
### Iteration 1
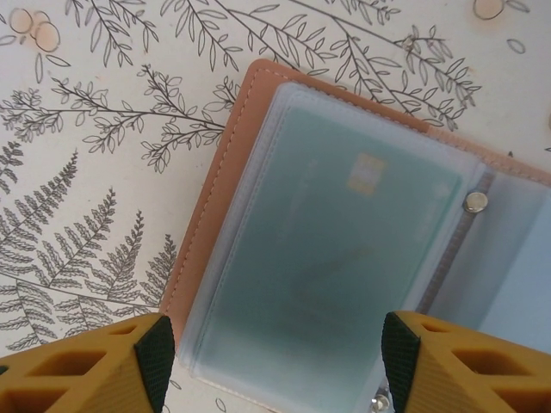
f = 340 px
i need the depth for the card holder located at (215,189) around 11.1 centimeters
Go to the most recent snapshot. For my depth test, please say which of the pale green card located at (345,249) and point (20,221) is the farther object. point (20,221)

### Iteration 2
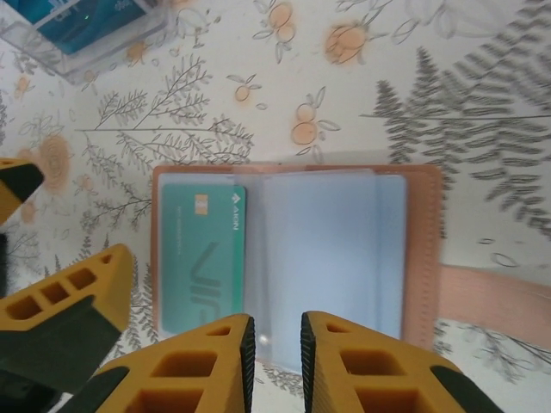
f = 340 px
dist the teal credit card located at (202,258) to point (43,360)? around 8.0 centimeters
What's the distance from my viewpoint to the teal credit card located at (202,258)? around 18.5 centimeters
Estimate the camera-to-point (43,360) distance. around 13.1 centimeters

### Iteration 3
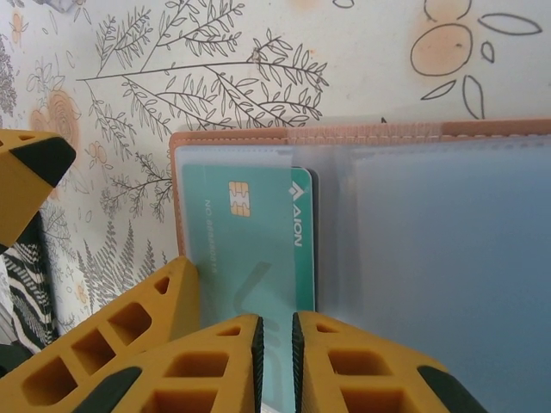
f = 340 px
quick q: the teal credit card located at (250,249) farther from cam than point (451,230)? yes
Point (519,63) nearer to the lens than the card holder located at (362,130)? yes
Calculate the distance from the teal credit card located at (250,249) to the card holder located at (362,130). around 5.0 centimeters
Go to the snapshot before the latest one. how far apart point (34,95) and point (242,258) around 23.7 centimeters
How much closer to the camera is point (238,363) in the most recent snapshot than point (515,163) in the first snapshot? 4.0 centimeters
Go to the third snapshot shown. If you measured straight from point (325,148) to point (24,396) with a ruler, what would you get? around 9.9 centimeters
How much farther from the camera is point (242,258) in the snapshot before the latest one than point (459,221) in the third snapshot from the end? 7.2 centimeters
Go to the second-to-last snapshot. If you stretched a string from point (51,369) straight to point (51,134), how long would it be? around 19.9 centimeters
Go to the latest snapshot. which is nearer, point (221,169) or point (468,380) point (468,380)
